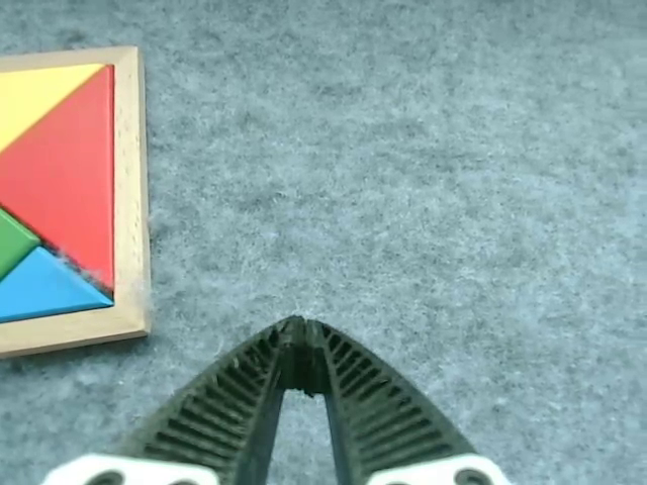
**Question:** How far does the point at x=262, y=144 sit from the point at x=585, y=382 in metres? Number only.
**Answer:** 0.15

**Question:** Less than 0.07 m between the lens and the point at x=585, y=382?
**Answer:** No

**Question:** What's the depth of the point at x=496, y=378 in this frame in metres? Number only.
**Answer:** 0.16

**Question:** Would you say the point at x=447, y=328 sits under 0.07 m away from the camera?
**Answer:** No

